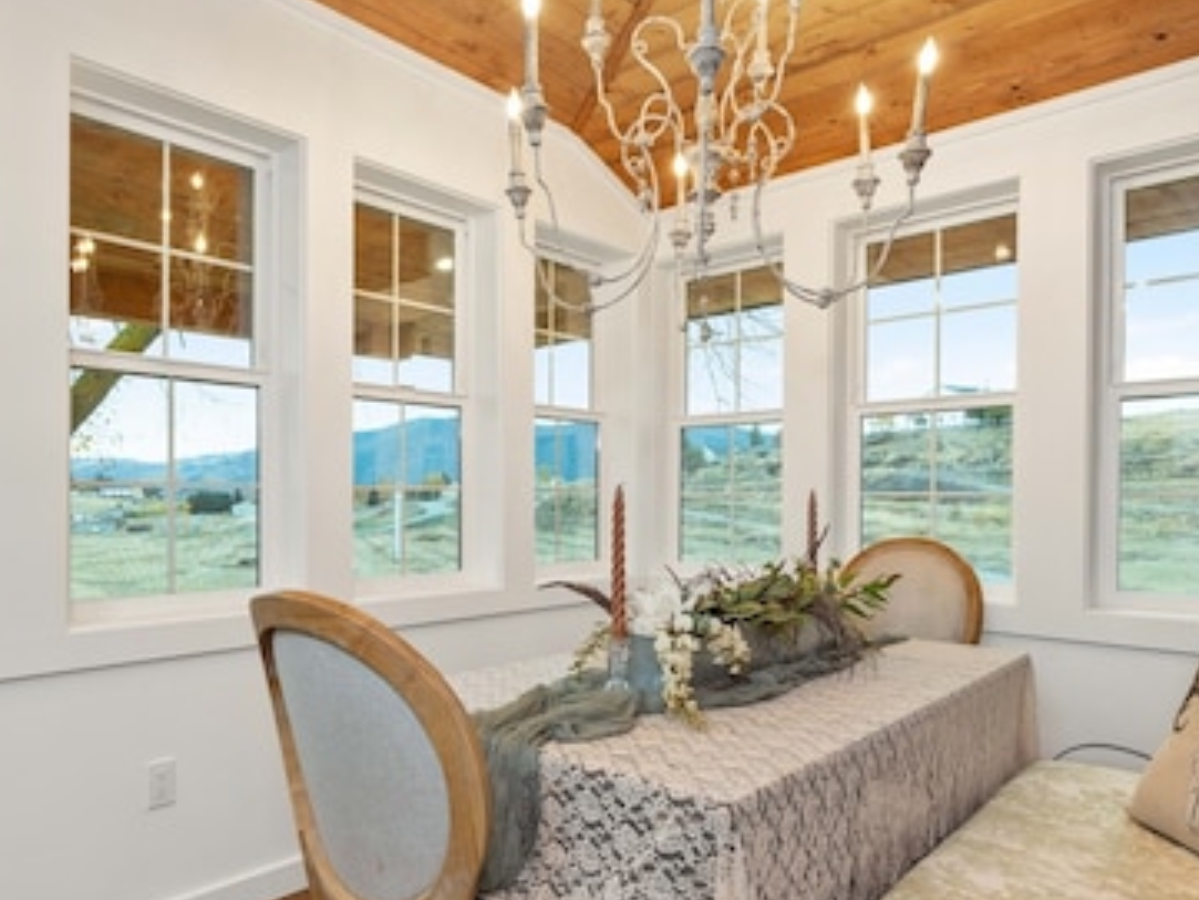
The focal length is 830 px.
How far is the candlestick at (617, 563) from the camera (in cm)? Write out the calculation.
Edges: (619, 484), (618, 640)
Physical size ≈ 31.6 cm
Apparent size = sqrt((619 - 618)^2 + (640 - 484)^2) = 156 px
Depth = focal length * physical size / apparent size = 830 * 31.6 / 156 = 168.1 cm
